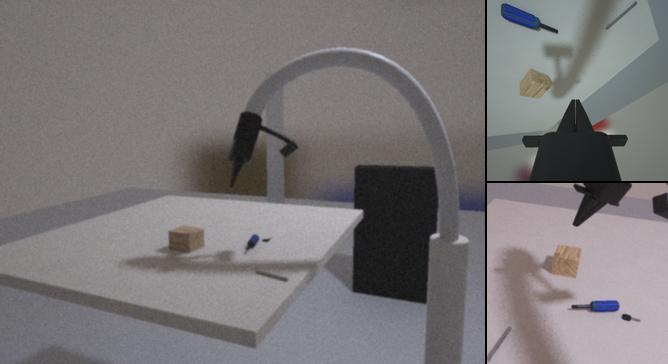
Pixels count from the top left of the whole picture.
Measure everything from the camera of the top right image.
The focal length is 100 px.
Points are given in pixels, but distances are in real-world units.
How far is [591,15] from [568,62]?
0.135 m

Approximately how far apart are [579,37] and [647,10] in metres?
0.190

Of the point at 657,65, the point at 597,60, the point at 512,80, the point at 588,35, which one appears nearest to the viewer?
the point at 588,35

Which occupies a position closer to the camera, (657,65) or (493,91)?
(493,91)

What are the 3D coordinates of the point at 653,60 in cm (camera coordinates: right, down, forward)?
(155.9, -61.9, 206.2)

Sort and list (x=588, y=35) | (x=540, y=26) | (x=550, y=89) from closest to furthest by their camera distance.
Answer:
(x=540, y=26), (x=588, y=35), (x=550, y=89)

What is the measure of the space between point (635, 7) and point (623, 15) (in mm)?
35

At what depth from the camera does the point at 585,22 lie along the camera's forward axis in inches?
9.37

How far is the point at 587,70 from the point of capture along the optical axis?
1.242 feet

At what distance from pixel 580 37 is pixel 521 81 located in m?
0.217

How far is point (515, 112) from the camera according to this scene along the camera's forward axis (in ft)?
1.479

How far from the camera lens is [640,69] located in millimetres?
2205

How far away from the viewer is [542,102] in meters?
0.452

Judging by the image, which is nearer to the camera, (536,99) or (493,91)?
(493,91)

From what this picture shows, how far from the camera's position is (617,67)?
42.7cm

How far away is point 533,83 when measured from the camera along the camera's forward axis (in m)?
0.271

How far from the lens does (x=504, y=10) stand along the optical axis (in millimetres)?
163

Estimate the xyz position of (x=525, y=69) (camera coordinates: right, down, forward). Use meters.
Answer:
(-0.149, -0.060, 0.288)

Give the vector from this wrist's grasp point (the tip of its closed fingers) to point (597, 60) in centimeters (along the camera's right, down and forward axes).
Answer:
(7.4, -12.1, 18.5)

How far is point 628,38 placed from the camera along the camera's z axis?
0.318 m

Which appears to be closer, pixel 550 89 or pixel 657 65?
pixel 550 89

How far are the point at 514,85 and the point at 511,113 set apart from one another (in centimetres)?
19.3

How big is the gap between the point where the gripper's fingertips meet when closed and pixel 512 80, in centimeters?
24.2

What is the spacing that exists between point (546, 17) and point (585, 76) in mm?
236

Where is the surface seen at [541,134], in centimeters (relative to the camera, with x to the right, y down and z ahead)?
(-84.7, 102.8, 234.5)

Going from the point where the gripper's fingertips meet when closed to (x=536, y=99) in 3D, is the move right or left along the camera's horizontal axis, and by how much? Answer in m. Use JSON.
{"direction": "left", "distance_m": 0.167}
